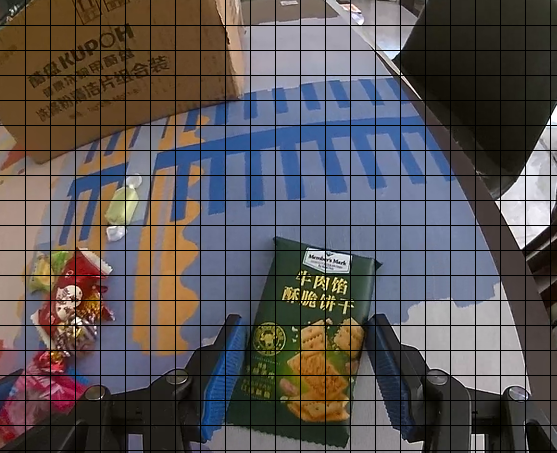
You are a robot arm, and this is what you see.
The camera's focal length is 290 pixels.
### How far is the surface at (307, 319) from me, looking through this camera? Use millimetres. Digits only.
115

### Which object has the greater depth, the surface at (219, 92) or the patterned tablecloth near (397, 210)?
surface at (219, 92)

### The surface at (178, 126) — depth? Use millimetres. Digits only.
210

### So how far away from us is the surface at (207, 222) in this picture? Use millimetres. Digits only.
159

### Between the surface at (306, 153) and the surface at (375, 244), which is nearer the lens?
surface at (375, 244)

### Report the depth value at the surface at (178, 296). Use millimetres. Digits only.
139

